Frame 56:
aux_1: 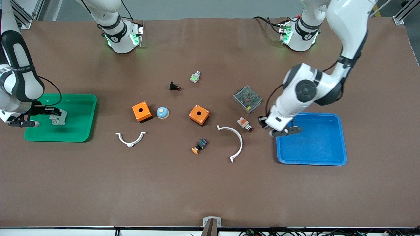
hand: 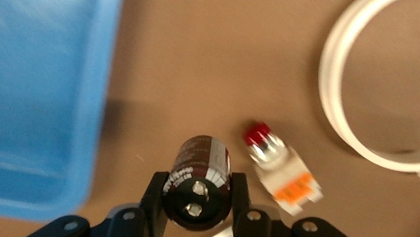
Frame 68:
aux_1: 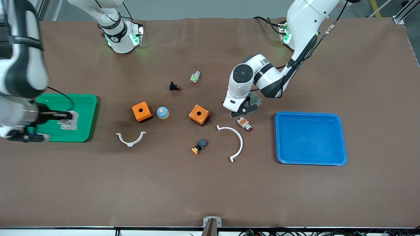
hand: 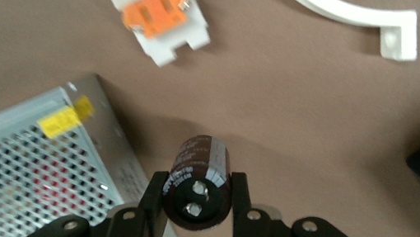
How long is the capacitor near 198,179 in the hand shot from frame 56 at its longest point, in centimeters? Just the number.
4.6

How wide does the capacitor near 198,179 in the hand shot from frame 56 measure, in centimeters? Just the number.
2.8

